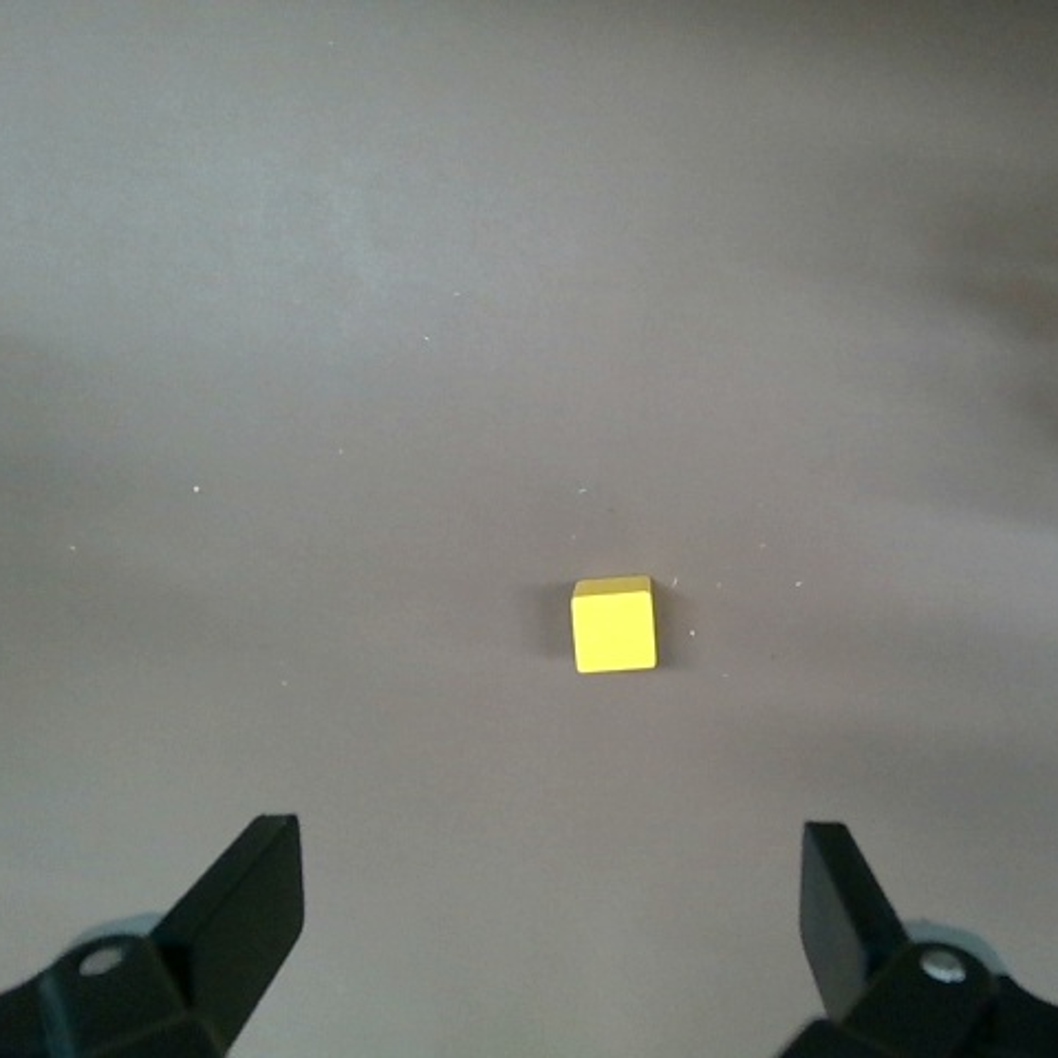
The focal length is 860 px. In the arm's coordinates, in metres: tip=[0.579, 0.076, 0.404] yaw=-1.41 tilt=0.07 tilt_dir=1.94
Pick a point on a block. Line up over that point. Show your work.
Block: at (613, 624)
Going straight down, the gripper lands at: (638, 541)
Error right in the image: about -0.013 m
Error up in the image: about -0.044 m
Image right, in the arm's axes = (cos(yaw), sin(yaw)) = (cos(-1.41), sin(-1.41)) = (0.160, -0.987)
Image up, in the arm's axes = (-sin(yaw), cos(yaw)) = (0.987, 0.160)
Move = error right * image right + error up * image up = -0.013 * (0.160, -0.987) + (-0.044) * (0.987, 0.160) = (-0.046, 0.006) m
New position = tip + move = (0.579, 0.076) + (-0.046, 0.006) = (0.533, 0.082) m
Distance to move = sqrt((-0.046)^2 + 0.006^2) = 0.046 m
Already lined up (within 0.02 m)? 0.046 >= 0.02, so no
